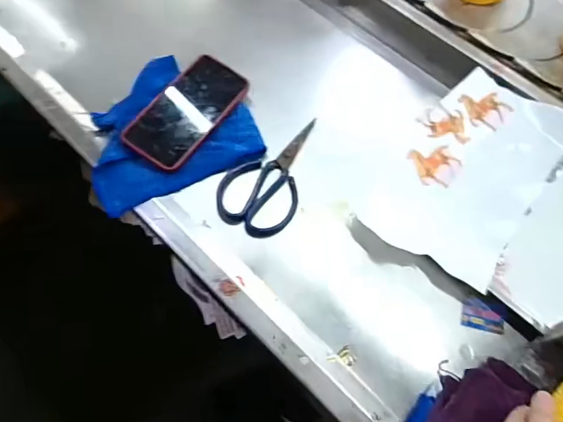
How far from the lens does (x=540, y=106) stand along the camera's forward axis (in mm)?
567

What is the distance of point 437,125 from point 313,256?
46.5 cm

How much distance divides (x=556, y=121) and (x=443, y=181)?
17.2 centimetres

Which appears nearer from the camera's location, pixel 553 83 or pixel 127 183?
pixel 127 183

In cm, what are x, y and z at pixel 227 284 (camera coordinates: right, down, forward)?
(-5.7, 7.8, 46.3)

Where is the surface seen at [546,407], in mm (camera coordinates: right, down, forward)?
(204, 151, 336)

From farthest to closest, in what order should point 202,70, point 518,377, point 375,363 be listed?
point 375,363 > point 202,70 > point 518,377

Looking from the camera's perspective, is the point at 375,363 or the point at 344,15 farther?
the point at 375,363

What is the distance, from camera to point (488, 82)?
579 millimetres

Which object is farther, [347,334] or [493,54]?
[347,334]

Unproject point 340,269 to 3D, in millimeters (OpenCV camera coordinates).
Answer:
(123, 123, 922)

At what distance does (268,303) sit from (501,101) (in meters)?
0.40

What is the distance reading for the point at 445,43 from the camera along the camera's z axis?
63.0 cm

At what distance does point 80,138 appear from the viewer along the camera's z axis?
1.761 ft

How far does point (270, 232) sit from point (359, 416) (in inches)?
8.31

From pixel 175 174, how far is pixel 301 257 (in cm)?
48.2

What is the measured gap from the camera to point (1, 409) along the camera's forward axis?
4.211 feet

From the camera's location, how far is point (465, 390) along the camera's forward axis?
1.339 ft

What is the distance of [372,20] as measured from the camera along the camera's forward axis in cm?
69.4

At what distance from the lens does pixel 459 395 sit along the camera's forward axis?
0.41 m

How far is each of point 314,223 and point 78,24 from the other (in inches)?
26.32

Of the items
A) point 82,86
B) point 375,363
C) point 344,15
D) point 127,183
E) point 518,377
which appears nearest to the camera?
point 518,377

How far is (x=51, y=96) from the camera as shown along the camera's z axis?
0.55 m
